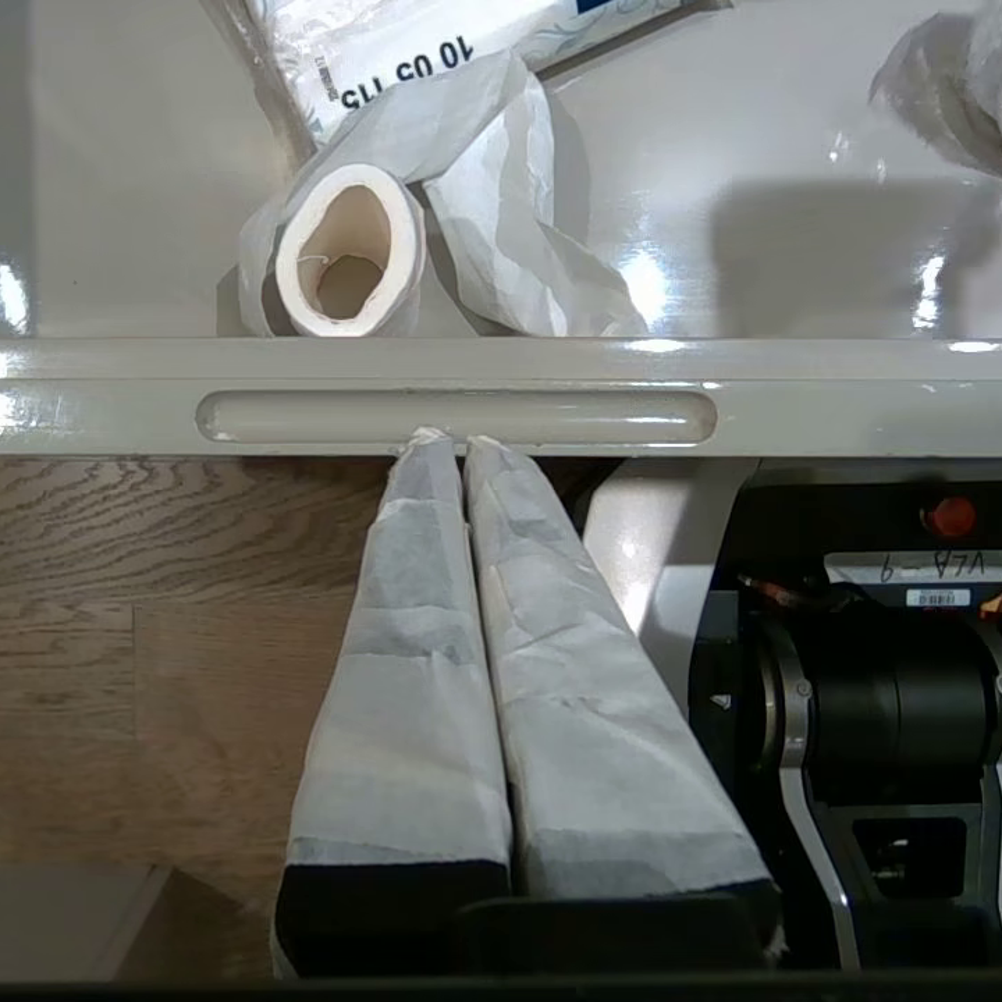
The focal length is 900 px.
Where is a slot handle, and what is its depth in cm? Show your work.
Pixel: (322, 416)
Endpoints: (196, 417), (717, 417)
Size in pixels = 717 - 196 = 521 px
Actual size ≈ 12.7 cm
Depth = focal length * actual size / size in pixels = 900 * 12.7 / 521 = 21.9 cm
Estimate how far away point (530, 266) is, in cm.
37.8
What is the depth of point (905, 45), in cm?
40.6
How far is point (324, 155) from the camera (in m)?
0.371
